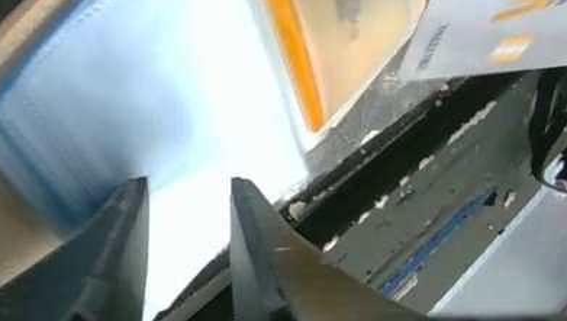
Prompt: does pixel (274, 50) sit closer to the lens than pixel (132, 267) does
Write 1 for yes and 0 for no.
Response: 0

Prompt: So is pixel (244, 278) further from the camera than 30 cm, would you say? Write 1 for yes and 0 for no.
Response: 0

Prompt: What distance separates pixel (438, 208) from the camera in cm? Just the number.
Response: 32.2

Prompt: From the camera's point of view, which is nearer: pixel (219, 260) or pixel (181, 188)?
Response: pixel (181, 188)

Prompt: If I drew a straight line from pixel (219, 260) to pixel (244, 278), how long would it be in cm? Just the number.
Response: 11.0

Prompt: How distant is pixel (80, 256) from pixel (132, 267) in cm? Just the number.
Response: 1.7

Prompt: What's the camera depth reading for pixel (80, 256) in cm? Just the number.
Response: 9.4

